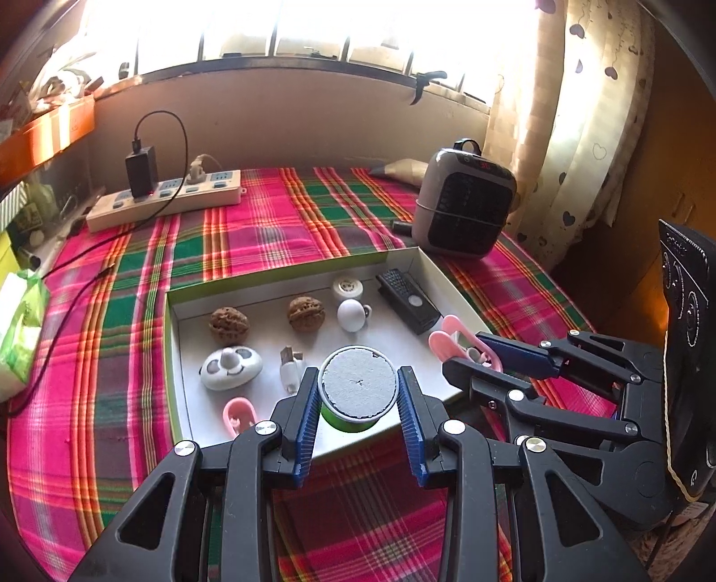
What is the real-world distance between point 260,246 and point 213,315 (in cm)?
12.6

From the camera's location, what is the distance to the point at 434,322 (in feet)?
0.783

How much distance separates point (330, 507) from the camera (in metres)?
0.137

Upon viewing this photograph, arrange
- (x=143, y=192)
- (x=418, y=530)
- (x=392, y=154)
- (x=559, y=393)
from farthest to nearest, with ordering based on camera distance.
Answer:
1. (x=392, y=154)
2. (x=143, y=192)
3. (x=559, y=393)
4. (x=418, y=530)

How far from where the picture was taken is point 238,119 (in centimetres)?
39.6

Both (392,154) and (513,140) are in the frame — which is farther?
(392,154)

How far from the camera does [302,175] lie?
1.441 ft

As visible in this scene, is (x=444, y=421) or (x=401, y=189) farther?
(x=401, y=189)

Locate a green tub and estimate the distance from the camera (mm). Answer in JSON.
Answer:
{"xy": [358, 388], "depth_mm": 109}

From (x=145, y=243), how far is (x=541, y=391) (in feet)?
1.554

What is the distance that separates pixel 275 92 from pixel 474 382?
0.551 metres

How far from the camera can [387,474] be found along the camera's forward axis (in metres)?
0.159

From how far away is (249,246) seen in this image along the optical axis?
0.920 ft

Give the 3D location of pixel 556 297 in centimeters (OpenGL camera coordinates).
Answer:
(30.3, 1.4, -35.1)

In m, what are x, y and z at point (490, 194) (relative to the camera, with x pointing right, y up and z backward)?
(0.148, 0.128, -0.272)

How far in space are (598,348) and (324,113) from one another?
563 mm

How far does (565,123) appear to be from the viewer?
1.616 feet

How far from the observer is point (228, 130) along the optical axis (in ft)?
1.324
